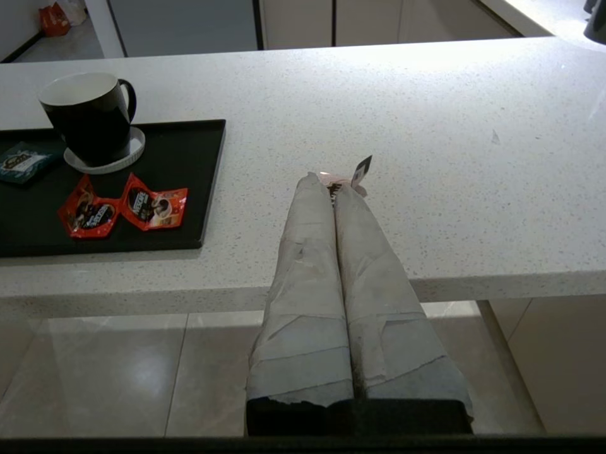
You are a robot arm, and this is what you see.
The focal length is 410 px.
Comparing the spot at <105, 88> and the spot at <469, 288>, the more distant object is the spot at <105, 88>.
From the spot at <421, 238> to the spot at <502, 133> it is 24.5 cm.
The z-distance from the camera to the spot at <153, 217> is 43.8 cm.
From the look of it, the spot at <80, 187> is 43.1 cm from the camera.
The segment joining the spot at <469, 288> and the spot at <80, 187> has a length of 41.2 cm.
